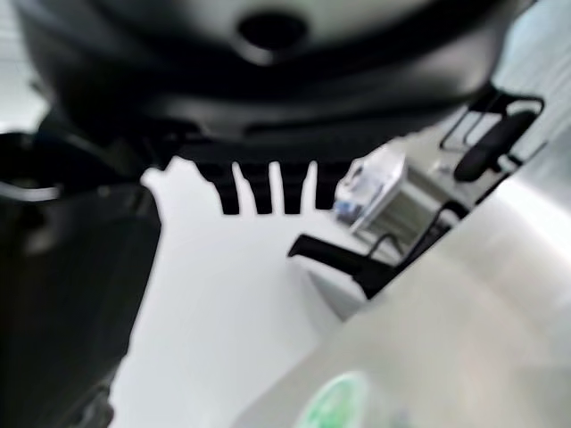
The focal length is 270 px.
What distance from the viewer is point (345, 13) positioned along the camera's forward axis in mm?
42

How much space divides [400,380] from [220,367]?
0.658 meters

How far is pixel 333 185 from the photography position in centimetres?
11.6

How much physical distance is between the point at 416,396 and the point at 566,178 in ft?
0.590

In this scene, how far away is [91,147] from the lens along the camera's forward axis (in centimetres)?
6.3

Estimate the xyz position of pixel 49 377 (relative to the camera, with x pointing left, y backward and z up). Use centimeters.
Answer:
(5.7, -6.5, -3.8)

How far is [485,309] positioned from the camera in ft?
0.576

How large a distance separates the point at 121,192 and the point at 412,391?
220 millimetres

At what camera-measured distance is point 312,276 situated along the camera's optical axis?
47.26 inches

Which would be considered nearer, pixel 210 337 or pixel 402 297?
pixel 402 297

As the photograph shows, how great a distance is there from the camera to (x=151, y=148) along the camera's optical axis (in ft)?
0.228

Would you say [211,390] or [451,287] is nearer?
[451,287]

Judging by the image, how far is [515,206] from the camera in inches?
8.53

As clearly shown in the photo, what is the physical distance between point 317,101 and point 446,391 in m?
0.190

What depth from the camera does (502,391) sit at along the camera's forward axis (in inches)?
5.08

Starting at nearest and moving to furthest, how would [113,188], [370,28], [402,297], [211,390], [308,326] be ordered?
[370,28]
[113,188]
[402,297]
[211,390]
[308,326]

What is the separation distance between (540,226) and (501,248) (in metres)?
0.029

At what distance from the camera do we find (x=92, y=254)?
0.063m

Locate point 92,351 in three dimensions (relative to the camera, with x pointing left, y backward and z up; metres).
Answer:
(0.051, -0.071, -0.034)

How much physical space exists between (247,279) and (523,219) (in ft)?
2.963

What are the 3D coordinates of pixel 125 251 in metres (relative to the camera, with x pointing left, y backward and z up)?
(0.041, -0.070, -0.008)

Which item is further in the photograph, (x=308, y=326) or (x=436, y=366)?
(x=308, y=326)

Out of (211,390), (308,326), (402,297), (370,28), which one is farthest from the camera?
(308,326)
